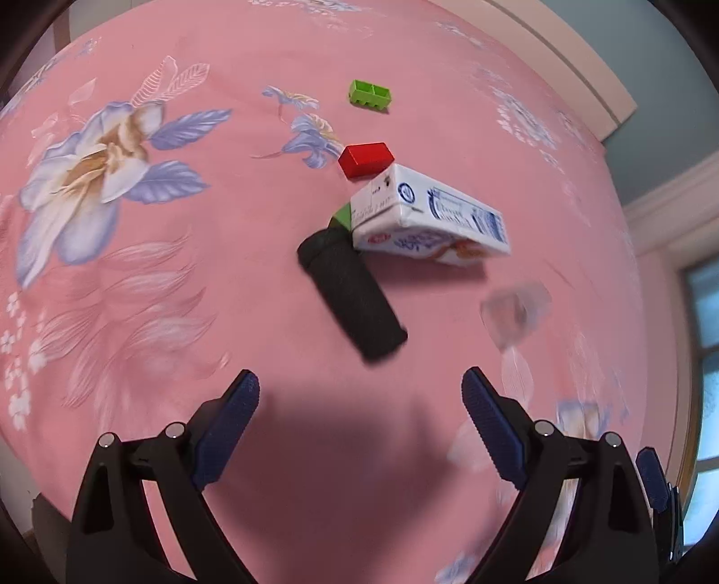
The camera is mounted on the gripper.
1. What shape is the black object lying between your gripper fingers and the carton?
A long cylinder
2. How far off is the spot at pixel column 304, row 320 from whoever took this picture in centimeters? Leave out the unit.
16.2
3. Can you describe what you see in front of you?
I see a pink surface with a floral pattern, holding a few small items. There is a white carton lying down, a black cylindrical object, a red block, some green pieces and a blurry see-through item. My two gripper fingers with dark blue pads reach in from the bottom.
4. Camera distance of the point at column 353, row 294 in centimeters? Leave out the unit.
15.6
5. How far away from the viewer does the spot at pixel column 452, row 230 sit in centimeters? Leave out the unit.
15.2
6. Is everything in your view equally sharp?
No, some parts are blurry
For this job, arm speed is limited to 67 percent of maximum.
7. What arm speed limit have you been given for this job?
My arm speed is limited to 67 percent of maximum.
